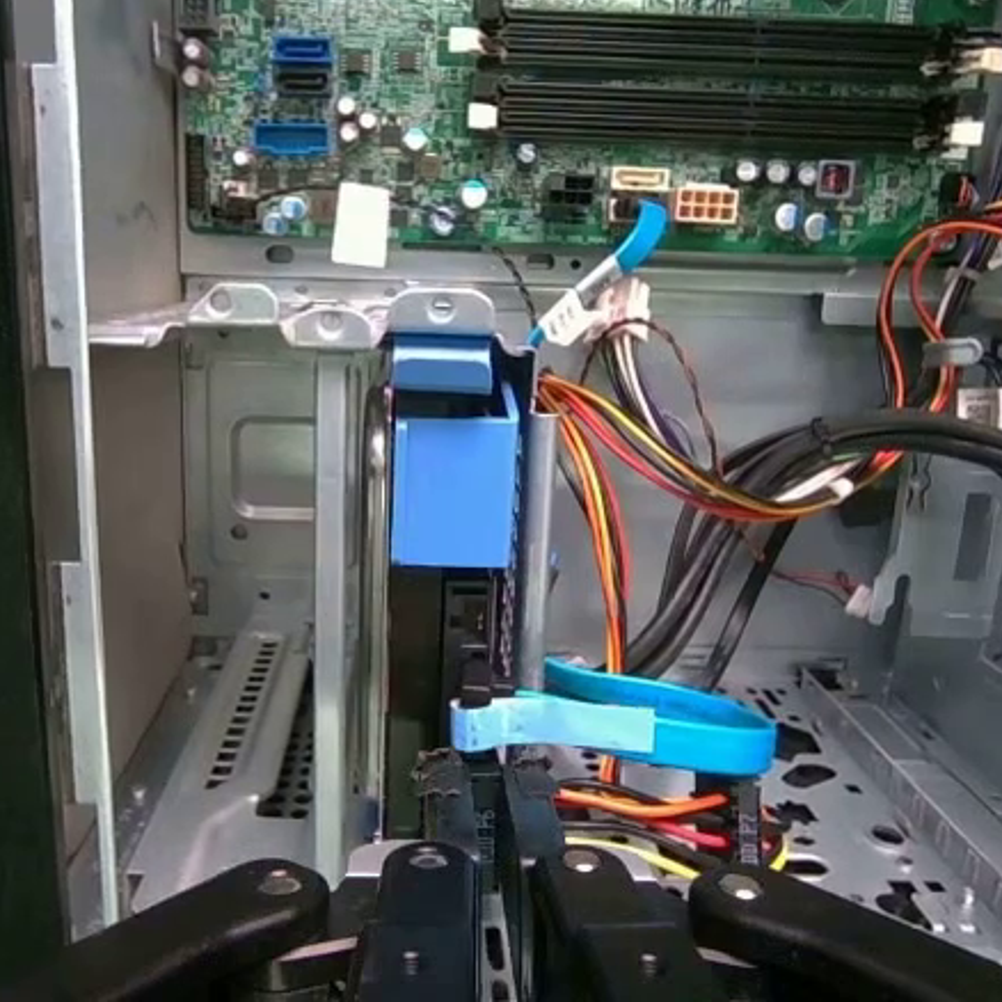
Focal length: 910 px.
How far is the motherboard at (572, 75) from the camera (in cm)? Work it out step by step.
Physical span ~ 24.2 cm
Endpoints: (178, 68), (981, 83)
Span in pixels = sqrt((981 - 178)**2 + (83 - 68)**2) = 803 px
Distance = focal length * physical span / span in pixels = 910 * 24.2 / 803 = 27.4 cm
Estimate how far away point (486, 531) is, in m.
0.160
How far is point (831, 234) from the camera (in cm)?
28.8
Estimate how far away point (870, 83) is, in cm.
27.4
